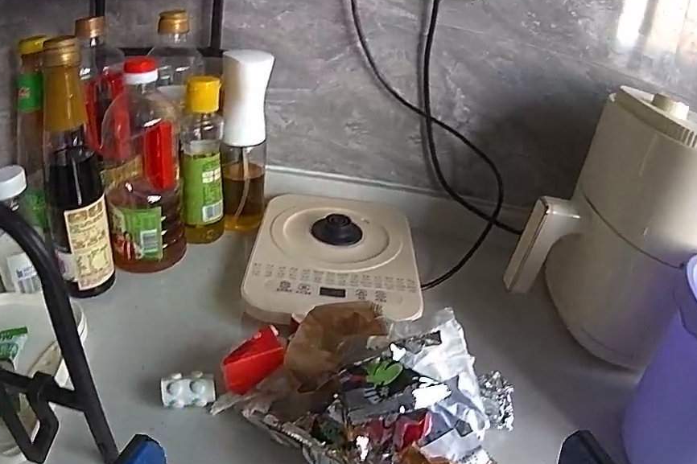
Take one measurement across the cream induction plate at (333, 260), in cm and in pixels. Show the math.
Physical size ≈ 17.2 cm
Edge pixels: (249, 257), (415, 257)
Size in the image = 415 - 249 = 166 px
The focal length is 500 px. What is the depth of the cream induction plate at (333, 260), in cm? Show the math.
Depth = focal length * physical size / size in the image = 500 * 17.2 / 166 = 51.8 cm
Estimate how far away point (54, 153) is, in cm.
35.1
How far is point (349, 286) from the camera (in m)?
0.465
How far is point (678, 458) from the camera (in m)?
0.306
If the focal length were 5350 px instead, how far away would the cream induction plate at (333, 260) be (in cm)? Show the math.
Depth = focal length * physical size / size in the image = 5350 * 17.2 / 166 = 554.3 cm
